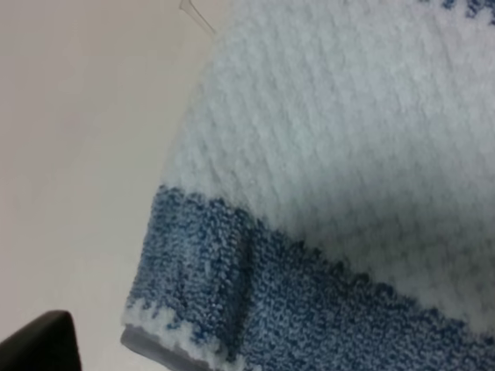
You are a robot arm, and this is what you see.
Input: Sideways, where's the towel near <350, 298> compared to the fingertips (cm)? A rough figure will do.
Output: 2 cm to the right.
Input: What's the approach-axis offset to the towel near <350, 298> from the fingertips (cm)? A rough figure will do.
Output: About 5 cm.
